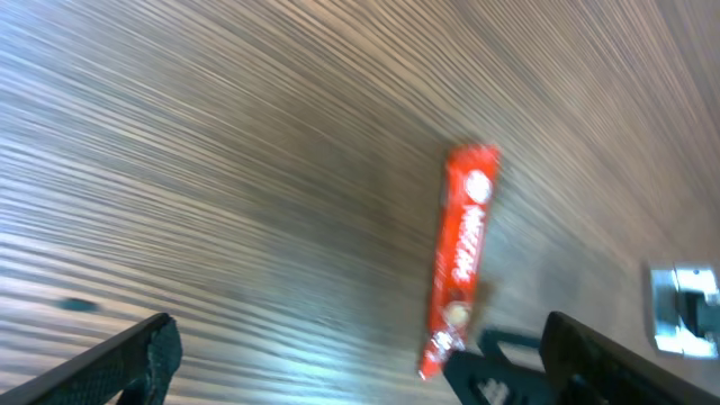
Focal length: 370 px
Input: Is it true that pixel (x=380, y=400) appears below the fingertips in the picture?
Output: yes
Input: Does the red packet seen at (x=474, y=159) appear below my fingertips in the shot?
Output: no
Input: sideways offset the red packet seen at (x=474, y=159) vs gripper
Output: right: 6.2 cm
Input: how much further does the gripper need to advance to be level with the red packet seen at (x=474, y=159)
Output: roughly 11.8 cm
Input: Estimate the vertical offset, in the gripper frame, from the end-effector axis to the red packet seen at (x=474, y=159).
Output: up: 0.7 cm
